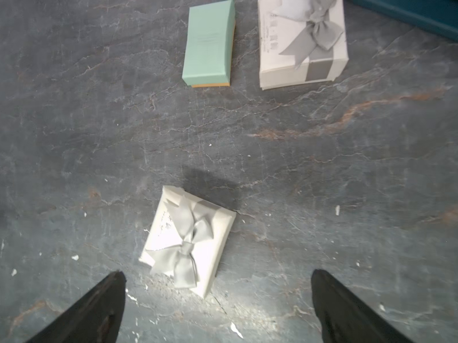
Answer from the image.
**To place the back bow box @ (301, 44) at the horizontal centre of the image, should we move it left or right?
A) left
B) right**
A

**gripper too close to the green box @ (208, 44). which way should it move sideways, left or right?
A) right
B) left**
A

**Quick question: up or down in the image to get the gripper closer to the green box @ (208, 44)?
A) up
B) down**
A

